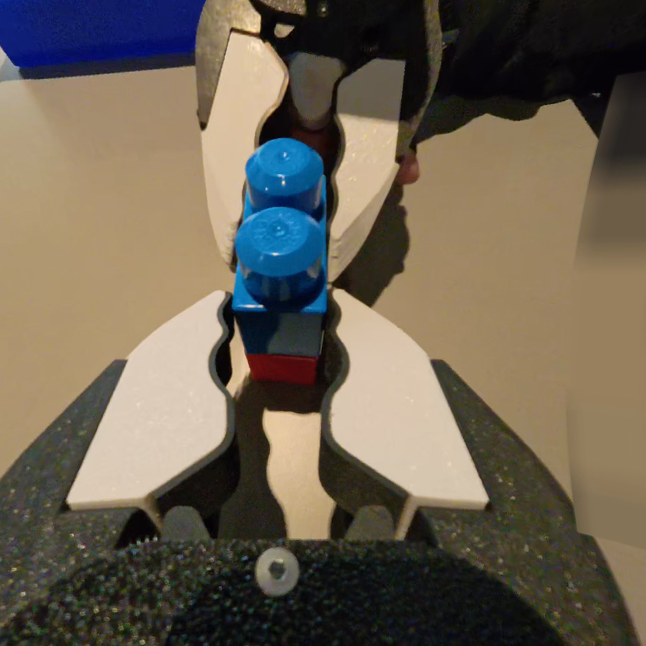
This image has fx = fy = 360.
(1) What's the camera depth reading for point (159, 180), in inches? Number only.
Solution: 9.7
(2) depth from camera for point (415, 255)
Give it in inches. Number only.
Solution: 8.9
(3) Between point (138, 187) and point (415, 255), how far is it, in inches? Number only.
Solution: 7.6
